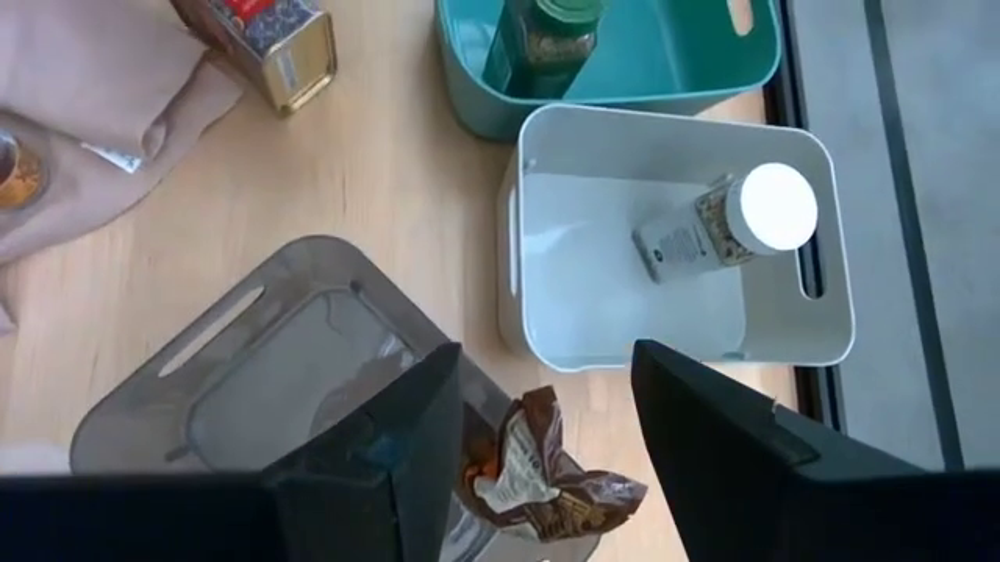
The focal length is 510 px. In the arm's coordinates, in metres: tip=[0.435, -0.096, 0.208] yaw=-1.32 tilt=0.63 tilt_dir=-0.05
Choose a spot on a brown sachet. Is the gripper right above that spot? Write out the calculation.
Brown sachet: pixel (539, 476)
Going straight down, the gripper lands at: (442, 389)
Offset right in the image ≈ 0.036 m
Offset up in the image ≈ -0.040 m
Image right, in the arm's axes = (cos(yaw), sin(yaw)) = (cos(-1.32), sin(-1.32)) = (0.248, -0.969)
Image up, in the arm's axes = (-sin(yaw), cos(yaw)) = (0.969, 0.248)
Move = offset right × image right + offset up × image up = 0.036 × (0.248, -0.969) + (-0.040) × (0.969, 0.248) = (-0.030, -0.045) m
Goal = tip + move = (0.435, -0.096) + (-0.030, -0.045) = (0.405, -0.141) m
Length of the move = √((-0.030)² + (-0.045)²) = 0.054 m
Lined up (within 0.02 m)? 0.054 ≥ 0.02, so no
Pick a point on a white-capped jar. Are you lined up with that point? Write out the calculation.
White-capped jar: pixel (727, 227)
Going straight down, the gripper lands at: (442, 389)
Offset right in the image ≈ 0.136 m
Offset up in the image ≈ 0.082 m
Image right, in the arm's axes = (cos(yaw), sin(yaw)) = (cos(-1.32), sin(-1.32)) = (0.248, -0.969)
Image up, in the arm's axes = (-sin(yaw), cos(yaw)) = (0.969, 0.248)
Move = offset right × image right + offset up × image up = 0.136 × (0.248, -0.969) + 0.082 × (0.969, 0.248) = (0.113, -0.111) m
Goal = tip + move = (0.435, -0.096) + (0.113, -0.111) = (0.548, -0.207) m
Length of the move = √(0.113² + (-0.111)²) = 0.158 m
Lined up (within 0.02 m)? 0.158 ≥ 0.02, so no
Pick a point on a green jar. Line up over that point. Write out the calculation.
Green jar: pixel (542, 42)
Going straight down, the gripper lands at: (442, 389)
Offset right in the image ≈ 0.035 m
Offset up in the image ≈ 0.174 m
Image right, in the arm's axes = (cos(yaw), sin(yaw)) = (cos(-1.32), sin(-1.32)) = (0.248, -0.969)
Image up, in the arm's axes = (-sin(yaw), cos(yaw)) = (0.969, 0.248)
Move = offset right × image right + offset up × image up = 0.035 × (0.248, -0.969) + 0.174 × (0.969, 0.248) = (0.177, 0.009) m
Goal = tip + move = (0.435, -0.096) + (0.177, 0.009) = (0.612, -0.087) m
Length of the move = √(0.177² + 0.009²) = 0.177 m
Already lined up (within 0.02 m)? 0.177 ≥ 0.02, so no
